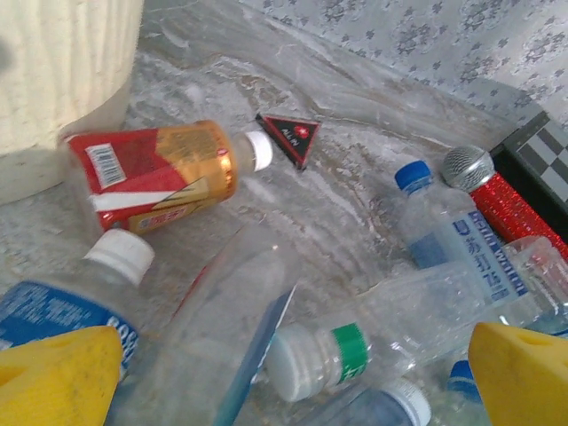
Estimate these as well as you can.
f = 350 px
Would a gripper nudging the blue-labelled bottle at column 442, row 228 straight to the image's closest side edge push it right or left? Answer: right
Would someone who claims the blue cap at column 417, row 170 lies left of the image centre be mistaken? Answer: yes
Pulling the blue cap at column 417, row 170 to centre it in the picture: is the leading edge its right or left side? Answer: left
